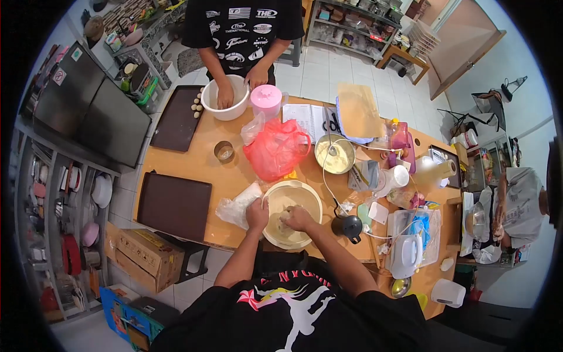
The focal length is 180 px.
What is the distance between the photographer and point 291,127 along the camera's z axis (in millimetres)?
722

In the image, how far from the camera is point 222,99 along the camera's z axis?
68.7 cm

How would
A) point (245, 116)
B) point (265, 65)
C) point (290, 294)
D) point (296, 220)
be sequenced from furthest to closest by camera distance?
point (245, 116) → point (265, 65) → point (296, 220) → point (290, 294)

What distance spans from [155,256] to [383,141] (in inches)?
46.00

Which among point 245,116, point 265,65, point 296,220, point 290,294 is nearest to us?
point 290,294

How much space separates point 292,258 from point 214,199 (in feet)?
1.292

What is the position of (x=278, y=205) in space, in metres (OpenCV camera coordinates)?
(-0.027, 0.088, 0.695)

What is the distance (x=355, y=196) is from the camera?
0.738 m

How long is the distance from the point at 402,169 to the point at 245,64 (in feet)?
2.615

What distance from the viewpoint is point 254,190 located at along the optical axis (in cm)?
66.7

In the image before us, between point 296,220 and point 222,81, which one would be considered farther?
point 222,81

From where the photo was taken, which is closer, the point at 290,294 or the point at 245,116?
the point at 290,294

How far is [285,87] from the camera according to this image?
1.675m

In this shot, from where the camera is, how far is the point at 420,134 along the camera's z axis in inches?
33.68

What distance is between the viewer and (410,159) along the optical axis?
2.430 ft

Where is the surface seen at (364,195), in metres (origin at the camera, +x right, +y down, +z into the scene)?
(0.347, 0.055, 0.740)

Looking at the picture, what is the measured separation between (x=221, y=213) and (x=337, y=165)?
489 mm

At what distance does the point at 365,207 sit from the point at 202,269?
1.217 meters

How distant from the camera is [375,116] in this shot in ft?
2.406

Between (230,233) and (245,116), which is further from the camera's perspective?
(245,116)

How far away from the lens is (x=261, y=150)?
64.8cm

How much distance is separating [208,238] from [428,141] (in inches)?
51.24

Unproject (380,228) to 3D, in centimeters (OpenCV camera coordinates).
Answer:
(42.4, 20.3, 71.1)
